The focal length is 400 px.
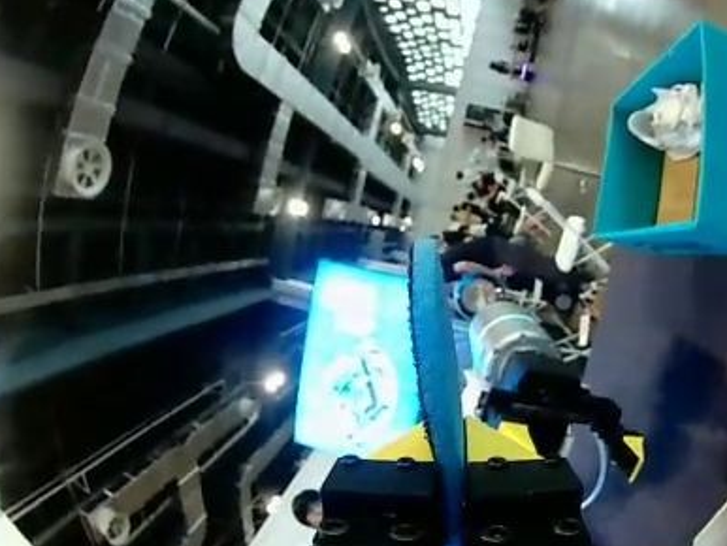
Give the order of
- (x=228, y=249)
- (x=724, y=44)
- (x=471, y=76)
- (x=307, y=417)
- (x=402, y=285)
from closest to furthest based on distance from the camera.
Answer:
(x=724, y=44) < (x=402, y=285) < (x=307, y=417) < (x=228, y=249) < (x=471, y=76)

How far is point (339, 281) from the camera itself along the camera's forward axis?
1.958 m

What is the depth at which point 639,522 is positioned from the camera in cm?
44.2

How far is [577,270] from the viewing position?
2546mm

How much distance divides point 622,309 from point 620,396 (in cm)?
20.2

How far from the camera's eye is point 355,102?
304.10 inches

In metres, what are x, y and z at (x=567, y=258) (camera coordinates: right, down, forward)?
(1.335, -0.095, 2.361)

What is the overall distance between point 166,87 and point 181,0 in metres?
1.086

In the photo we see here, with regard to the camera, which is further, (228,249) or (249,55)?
(228,249)

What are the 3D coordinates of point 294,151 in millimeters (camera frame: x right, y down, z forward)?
(-1345, -2222, 7096)

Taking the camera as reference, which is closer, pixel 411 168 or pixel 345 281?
pixel 345 281

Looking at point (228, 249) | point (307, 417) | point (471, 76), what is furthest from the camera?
point (471, 76)

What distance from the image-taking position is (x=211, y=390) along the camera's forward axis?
5.929 m

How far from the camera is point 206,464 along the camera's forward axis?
5.592 meters

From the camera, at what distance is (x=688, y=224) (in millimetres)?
328

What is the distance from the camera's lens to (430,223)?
7.212 m

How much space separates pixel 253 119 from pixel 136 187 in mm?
2287

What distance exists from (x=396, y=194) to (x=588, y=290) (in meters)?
5.578

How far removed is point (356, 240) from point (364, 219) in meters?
0.448

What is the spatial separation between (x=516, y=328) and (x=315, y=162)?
755.2 centimetres

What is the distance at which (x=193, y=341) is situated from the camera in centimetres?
543.3

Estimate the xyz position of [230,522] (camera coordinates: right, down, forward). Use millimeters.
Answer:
(-2739, 4510, 6046)

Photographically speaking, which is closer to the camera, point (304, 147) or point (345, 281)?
point (345, 281)
